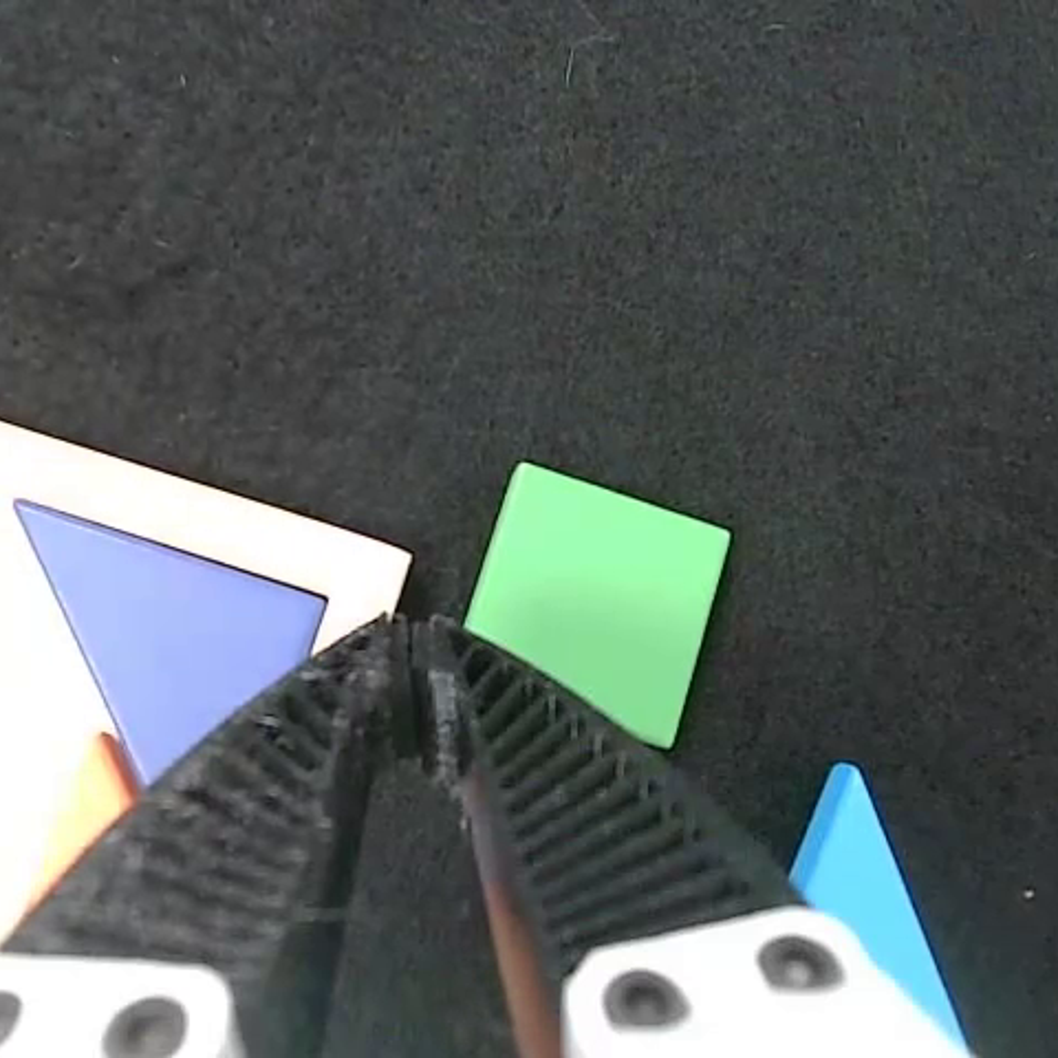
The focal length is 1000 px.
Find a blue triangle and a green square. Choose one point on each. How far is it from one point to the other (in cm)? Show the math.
Blue triangle: at (181, 633), depth ≈ 14.8 cm
Green square: at (598, 583), depth ≈ 15.4 cm
Difference in the image plane ≈ 6.3 cm
Depth difference = 15.4 - 14.8 = 0.6 cm
Distance = √(difference in the image plane² + depth difference²) = √(6.3² + 0.6²) = 6.3 cm
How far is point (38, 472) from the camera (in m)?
0.153
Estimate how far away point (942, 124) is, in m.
0.181
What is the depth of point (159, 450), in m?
0.158
